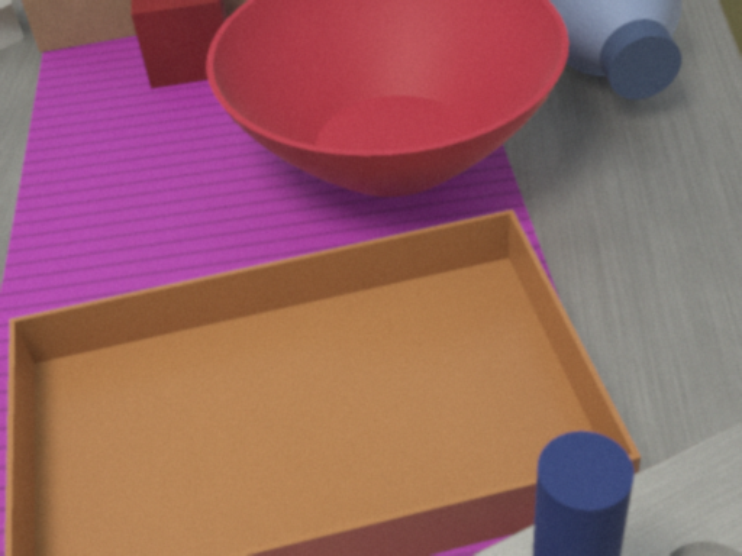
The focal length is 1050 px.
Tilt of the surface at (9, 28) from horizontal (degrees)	90 degrees
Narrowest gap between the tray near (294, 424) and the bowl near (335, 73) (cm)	2 cm
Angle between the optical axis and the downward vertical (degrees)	46 degrees
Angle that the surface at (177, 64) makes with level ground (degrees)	90 degrees
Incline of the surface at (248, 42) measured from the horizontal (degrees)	60 degrees
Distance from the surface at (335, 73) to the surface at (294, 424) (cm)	18 cm
